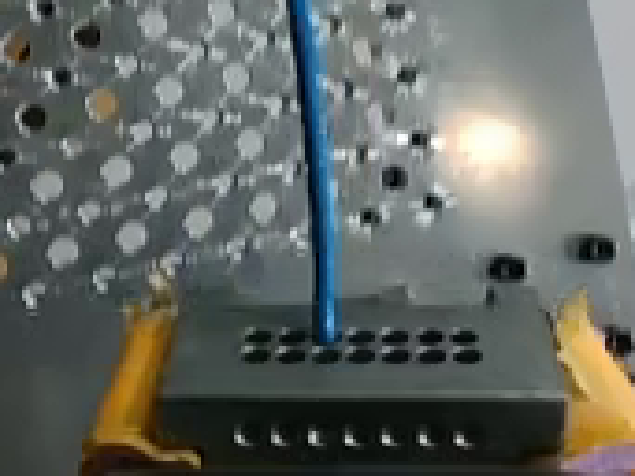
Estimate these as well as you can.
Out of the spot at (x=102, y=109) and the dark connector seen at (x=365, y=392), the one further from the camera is the spot at (x=102, y=109).
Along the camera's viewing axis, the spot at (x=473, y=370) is 113 millimeters out.
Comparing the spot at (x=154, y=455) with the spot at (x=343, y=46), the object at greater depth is the spot at (x=343, y=46).
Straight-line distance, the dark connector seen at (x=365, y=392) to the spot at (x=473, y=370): 12 millimeters.
